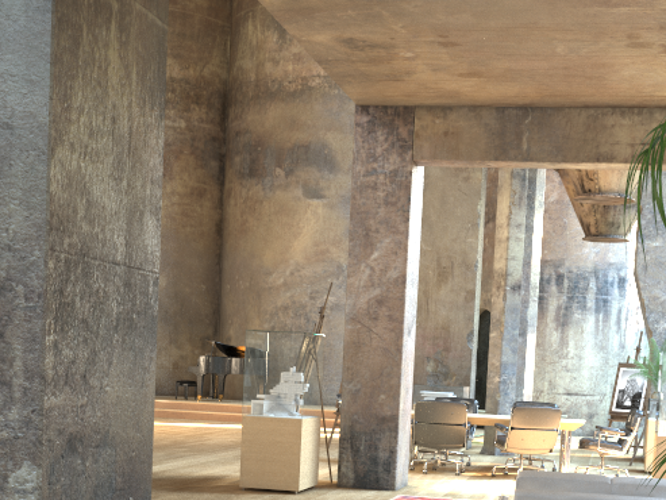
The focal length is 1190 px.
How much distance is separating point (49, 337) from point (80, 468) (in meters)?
0.60

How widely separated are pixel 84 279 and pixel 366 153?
7.61 meters

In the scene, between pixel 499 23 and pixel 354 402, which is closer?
pixel 499 23

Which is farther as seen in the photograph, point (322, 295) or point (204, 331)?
point (204, 331)

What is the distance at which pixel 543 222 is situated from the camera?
2517cm

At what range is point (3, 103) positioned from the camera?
4640 mm

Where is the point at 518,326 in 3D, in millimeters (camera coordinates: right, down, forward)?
(2792, 1137, 17904)

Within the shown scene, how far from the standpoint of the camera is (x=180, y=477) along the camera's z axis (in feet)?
40.0

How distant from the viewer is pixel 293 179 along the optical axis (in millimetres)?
26492

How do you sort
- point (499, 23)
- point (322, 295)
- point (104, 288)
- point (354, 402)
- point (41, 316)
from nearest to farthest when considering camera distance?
point (41, 316), point (104, 288), point (499, 23), point (354, 402), point (322, 295)

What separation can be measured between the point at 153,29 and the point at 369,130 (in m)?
6.83

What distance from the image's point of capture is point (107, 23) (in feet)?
16.7

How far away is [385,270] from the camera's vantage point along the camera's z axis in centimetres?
1210

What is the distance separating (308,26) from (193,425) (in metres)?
13.4

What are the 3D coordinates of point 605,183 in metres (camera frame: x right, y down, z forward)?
(3.62, -0.88, 15.99)

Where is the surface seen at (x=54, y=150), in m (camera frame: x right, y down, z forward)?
(-1.04, -0.36, 4.62)

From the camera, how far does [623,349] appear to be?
2480cm

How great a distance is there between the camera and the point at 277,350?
43145 mm

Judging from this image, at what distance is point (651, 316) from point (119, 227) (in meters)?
13.8

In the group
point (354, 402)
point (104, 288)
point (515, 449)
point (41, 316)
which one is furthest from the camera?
point (515, 449)

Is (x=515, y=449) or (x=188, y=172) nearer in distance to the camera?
(x=515, y=449)

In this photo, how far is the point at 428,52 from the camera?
10156 millimetres

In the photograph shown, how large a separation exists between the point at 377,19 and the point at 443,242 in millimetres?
9918
